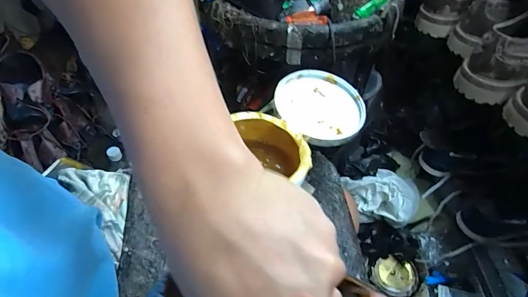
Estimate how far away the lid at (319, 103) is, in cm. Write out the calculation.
Edge pixels: (274, 106), (365, 106)
Actual size ≈ 10.8 cm
Size in pixels = 365 - 274 = 91 px
Focal length ≈ 340 px
Depth = focal length × actual size / size in pixels = 340 × 10.8 / 91 = 40.4 cm
